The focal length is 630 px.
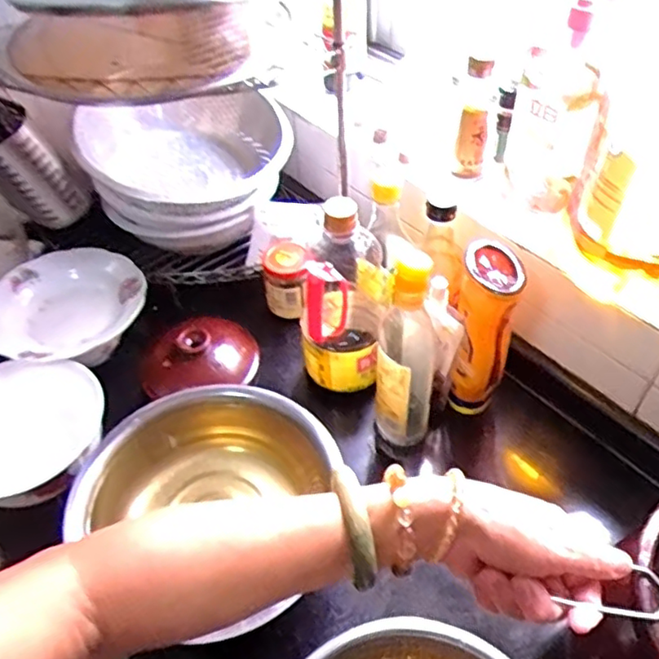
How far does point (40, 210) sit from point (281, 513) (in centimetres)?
71.7

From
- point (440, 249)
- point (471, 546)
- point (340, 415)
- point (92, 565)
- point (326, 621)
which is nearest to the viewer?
point (92, 565)

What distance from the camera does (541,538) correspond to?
0.38m

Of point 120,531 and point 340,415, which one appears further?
point 340,415

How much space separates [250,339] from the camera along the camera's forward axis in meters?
0.87

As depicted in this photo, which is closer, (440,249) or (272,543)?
(272,543)

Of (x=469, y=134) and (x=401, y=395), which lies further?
(x=469, y=134)

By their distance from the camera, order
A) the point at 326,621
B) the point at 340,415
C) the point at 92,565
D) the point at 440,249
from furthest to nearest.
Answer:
1. the point at 340,415
2. the point at 440,249
3. the point at 326,621
4. the point at 92,565

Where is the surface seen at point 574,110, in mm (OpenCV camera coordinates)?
(244, -218, 627)

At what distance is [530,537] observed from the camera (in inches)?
14.96

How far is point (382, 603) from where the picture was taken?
63.1cm

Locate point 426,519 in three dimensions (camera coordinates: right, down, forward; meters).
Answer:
(0.059, 0.115, 0.384)

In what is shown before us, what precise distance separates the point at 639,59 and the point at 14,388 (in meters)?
0.76

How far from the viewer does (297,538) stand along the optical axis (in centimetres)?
37.5

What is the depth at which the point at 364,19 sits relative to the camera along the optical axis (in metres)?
0.93

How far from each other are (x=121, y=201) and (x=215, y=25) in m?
0.26

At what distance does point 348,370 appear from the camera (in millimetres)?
743

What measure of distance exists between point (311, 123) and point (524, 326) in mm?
455

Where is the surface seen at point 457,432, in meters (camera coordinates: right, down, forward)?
(0.162, 0.130, 0.792)

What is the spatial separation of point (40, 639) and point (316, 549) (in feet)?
0.50

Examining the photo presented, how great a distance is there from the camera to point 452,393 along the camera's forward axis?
0.74 metres

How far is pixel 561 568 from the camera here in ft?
1.28

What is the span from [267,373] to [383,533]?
1.734 feet
